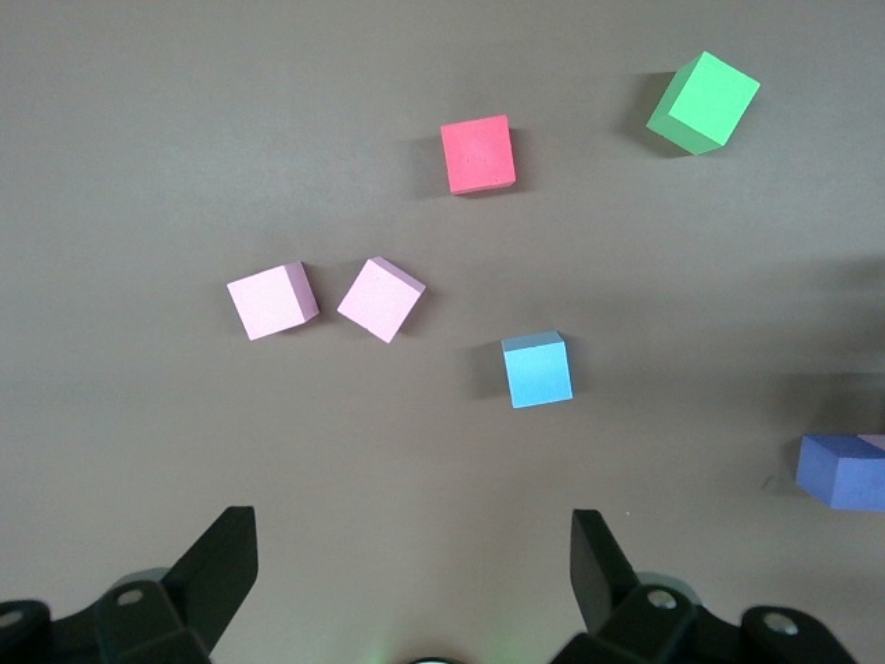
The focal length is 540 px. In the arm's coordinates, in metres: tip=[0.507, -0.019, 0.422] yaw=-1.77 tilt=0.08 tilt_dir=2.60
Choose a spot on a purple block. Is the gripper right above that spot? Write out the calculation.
Purple block: pixel (274, 300)
Where the gripper would land: (447, 331)
Offset right in the picture: about -0.167 m
Offset up in the picture: about 0.044 m
Picture right, in the arm's axes = (cos(yaw), sin(yaw)) = (cos(-1.77), sin(-1.77)) = (-0.198, -0.980)
Picture up, in the arm's axes = (-sin(yaw), cos(yaw)) = (0.980, -0.198)
Move = offset right * picture right + offset up * picture up = -0.167 * (-0.198, -0.980) + 0.044 * (0.980, -0.198) = (0.076, 0.155) m
Goal = tip + move = (0.507, -0.019) + (0.076, 0.155) = (0.583, 0.136) m
Distance to move = sqrt(0.076^2 + 0.155^2) = 0.173 m
Lined up (within 0.02 m)? 0.173 >= 0.02, so no
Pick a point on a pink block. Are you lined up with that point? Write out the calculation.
Pink block: pixel (477, 148)
Where the gripper would land: (447, 331)
Offset right in the picture: about 0.033 m
Offset up in the picture: about 0.180 m
Picture right, in the arm's axes = (cos(yaw), sin(yaw)) = (cos(-1.77), sin(-1.77)) = (-0.198, -0.980)
Picture up, in the arm's axes = (-sin(yaw), cos(yaw)) = (0.980, -0.198)
Move = offset right * picture right + offset up * picture up = 0.033 * (-0.198, -0.980) + 0.180 * (0.980, -0.198) = (0.170, -0.068) m
Goal = tip + move = (0.507, -0.019) + (0.170, -0.068) = (0.677, -0.087) m
Distance to move = sqrt(0.170^2 + (-0.068)^2) = 0.183 m
Lined up (within 0.02 m)? 0.183 >= 0.02, so no
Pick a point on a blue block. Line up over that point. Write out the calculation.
Blue block: pixel (535, 360)
Where the gripper would land: (447, 331)
Offset right in the picture: about 0.088 m
Offset up in the picture: about -0.020 m
Picture right, in the arm's axes = (cos(yaw), sin(yaw)) = (cos(-1.77), sin(-1.77)) = (-0.198, -0.980)
Picture up, in the arm's axes = (-sin(yaw), cos(yaw)) = (0.980, -0.198)
Move = offset right * picture right + offset up * picture up = 0.088 * (-0.198, -0.980) + (-0.020) * (0.980, -0.198) = (-0.037, -0.082) m
Goal = tip + move = (0.507, -0.019) + (-0.037, -0.082) = (0.470, -0.101) m
Distance to move = sqrt((-0.037)^2 + (-0.082)^2) = 0.090 m
Already lined up (within 0.02 m)? 0.090 >= 0.02, so no
